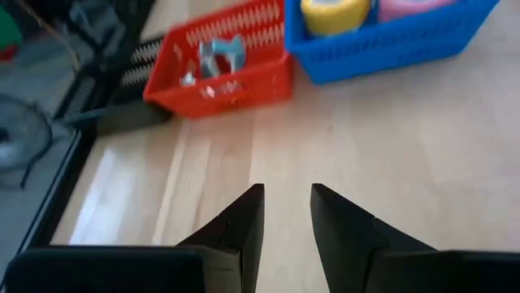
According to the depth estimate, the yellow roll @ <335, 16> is 233 mm from the camera.
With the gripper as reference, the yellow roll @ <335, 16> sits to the right.
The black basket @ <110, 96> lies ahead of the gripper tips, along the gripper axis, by 293 mm.
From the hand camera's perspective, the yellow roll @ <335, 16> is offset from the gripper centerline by 87 mm up.
